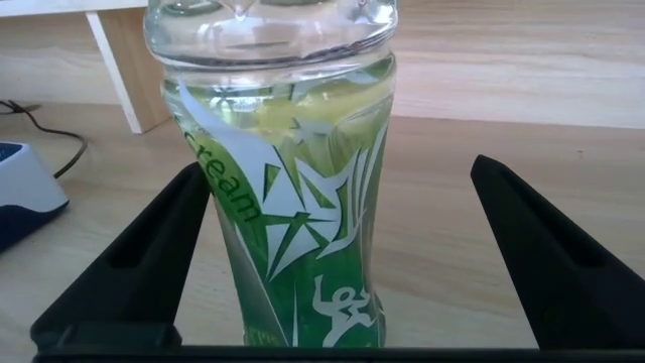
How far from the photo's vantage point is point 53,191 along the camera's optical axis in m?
0.299

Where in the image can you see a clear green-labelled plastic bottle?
(292, 232)

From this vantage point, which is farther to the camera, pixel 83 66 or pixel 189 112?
pixel 83 66

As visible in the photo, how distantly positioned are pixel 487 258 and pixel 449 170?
10.9cm

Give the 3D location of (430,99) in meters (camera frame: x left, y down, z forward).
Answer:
(-0.134, -0.103, 0.398)

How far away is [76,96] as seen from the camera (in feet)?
1.986

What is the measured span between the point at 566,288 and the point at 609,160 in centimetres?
32.3

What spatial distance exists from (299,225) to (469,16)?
1.137 ft

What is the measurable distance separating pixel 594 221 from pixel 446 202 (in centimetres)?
10.6

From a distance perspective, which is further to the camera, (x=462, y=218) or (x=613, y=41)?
(x=613, y=41)

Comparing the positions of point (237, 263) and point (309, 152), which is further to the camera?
point (237, 263)

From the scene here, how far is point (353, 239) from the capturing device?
0.103 metres

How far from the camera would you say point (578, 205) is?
0.262 meters

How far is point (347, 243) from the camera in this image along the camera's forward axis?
0.102 m

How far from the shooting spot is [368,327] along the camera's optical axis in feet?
0.437

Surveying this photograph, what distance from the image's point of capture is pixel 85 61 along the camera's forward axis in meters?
0.551

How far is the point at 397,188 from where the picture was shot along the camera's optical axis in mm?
296

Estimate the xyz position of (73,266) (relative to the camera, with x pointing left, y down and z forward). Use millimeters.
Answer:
(188, 63, 246)
